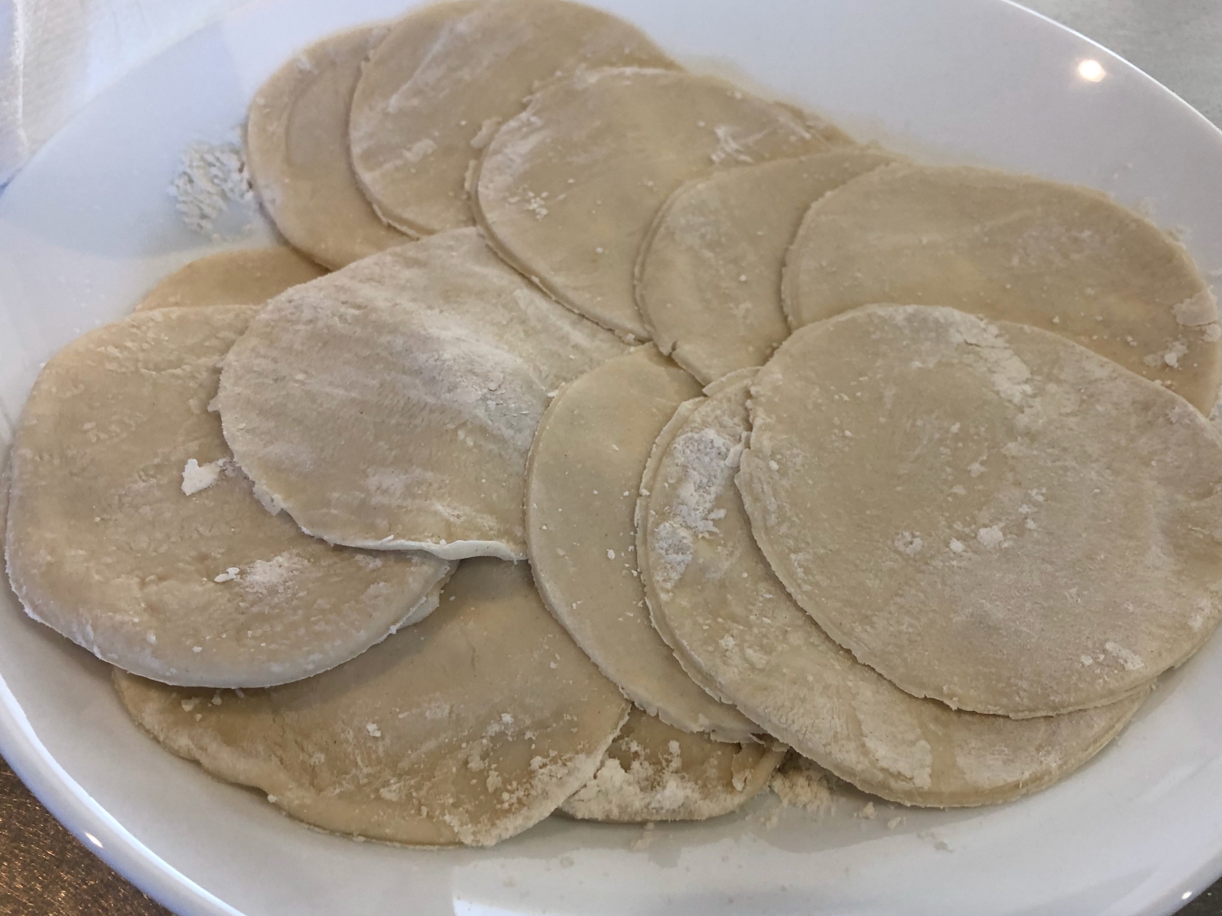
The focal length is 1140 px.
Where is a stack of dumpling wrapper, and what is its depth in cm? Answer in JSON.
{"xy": [624, 452], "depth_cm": 23.1}
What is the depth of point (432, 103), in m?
0.288
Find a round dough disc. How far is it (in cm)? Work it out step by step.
Position in the image: (414, 722)
Edges: (172, 750), (624, 699)
Span in the image = sqrt((624 - 172)^2 + (750 - 699)^2) = 455 px
True span ≈ 8.4 cm
Distance = focal length * true span / span in the image = 1140 * 8.4 / 455 = 21.0 cm
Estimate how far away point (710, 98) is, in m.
0.289
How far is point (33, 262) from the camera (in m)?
0.251
